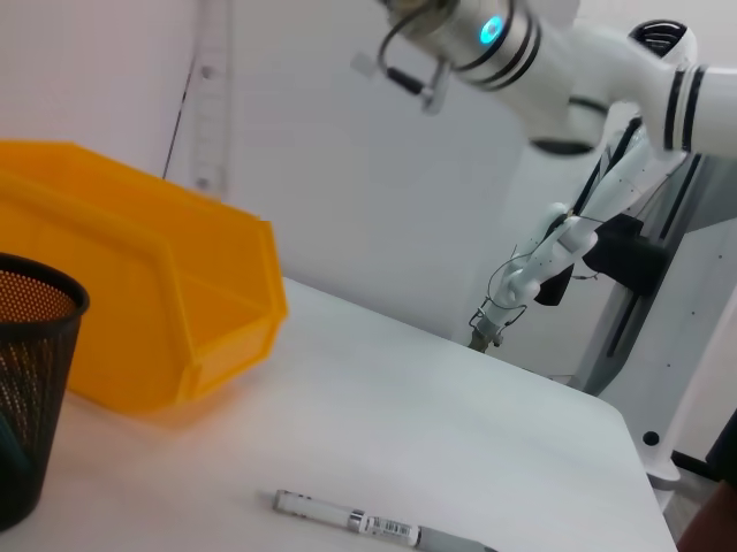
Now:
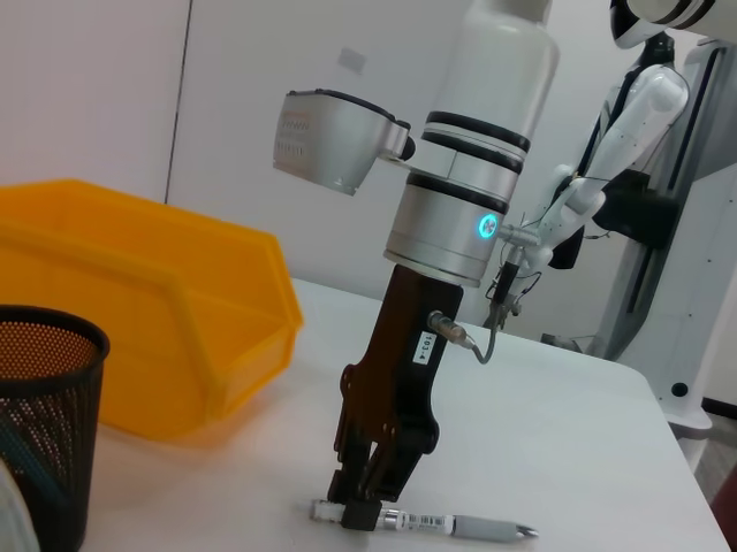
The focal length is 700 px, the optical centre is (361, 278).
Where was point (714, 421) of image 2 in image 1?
[682, 474]
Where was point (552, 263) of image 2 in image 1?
[538, 298]
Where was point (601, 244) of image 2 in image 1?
[588, 287]
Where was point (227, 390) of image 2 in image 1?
[203, 369]
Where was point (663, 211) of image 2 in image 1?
[653, 258]
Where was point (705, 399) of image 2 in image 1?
[675, 452]
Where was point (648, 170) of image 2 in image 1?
[642, 217]
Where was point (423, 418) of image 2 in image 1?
moved
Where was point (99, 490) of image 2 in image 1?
[59, 455]
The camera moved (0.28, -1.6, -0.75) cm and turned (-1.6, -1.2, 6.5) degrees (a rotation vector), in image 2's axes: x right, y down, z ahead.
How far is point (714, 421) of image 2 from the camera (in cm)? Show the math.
In image 1: (682, 474)
Lens distortion: small
Corrected for the turn = (682, 474) rotated by (1.6, 1.2, -6.5) degrees = (717, 417)
Parallax in y = 417 - 421 = -4 px, too small to triangulate
Estimated depth ~ 262.8 cm
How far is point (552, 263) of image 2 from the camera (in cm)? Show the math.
In image 1: (538, 298)
Lens distortion: small
Corrected for the turn = (538, 298) rotated by (1.6, 1.2, -6.5) degrees = (554, 257)
Parallax in y = 257 - 263 = -6 px, too small to triangulate
Estimated depth ~ 206.0 cm
